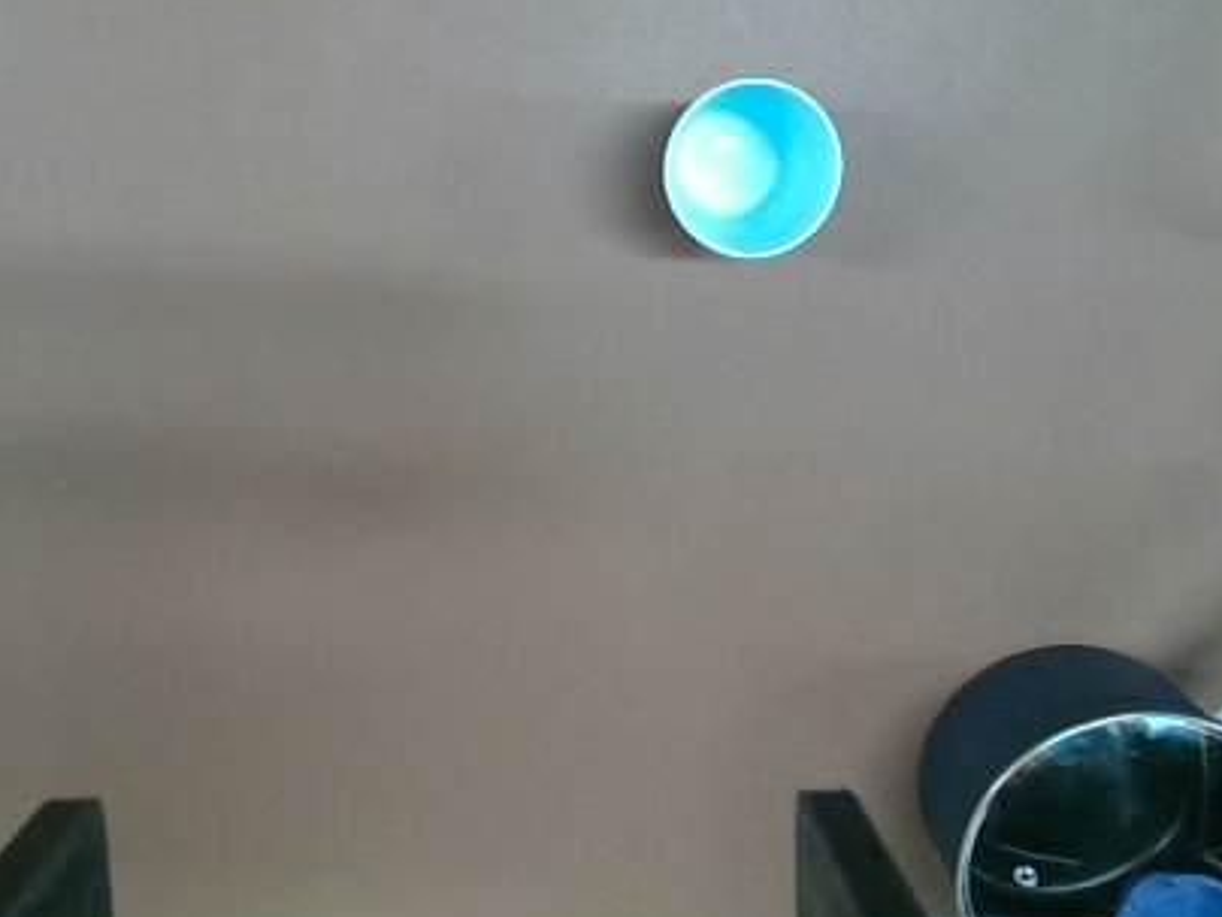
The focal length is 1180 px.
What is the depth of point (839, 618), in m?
0.641
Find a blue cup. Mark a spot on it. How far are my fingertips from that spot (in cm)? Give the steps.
Where the fingertips would meet: at (456, 809), depth ≈ 16.4 cm
Blue cup: at (751, 167), depth ≈ 58.1 cm
Ahead = object depth − fingertip depth = 58.1 − 16.4 = 41.7 cm
Right of the fingertips ≈ 11.9 cm
Down from the fingertips ≈ -16.6 cm
Distance = √(ahead² + right² + down²) = √(41.7² + 11.9² + (-16.6)²) = 46.4 cm
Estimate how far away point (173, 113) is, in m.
0.582
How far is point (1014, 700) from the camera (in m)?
0.616
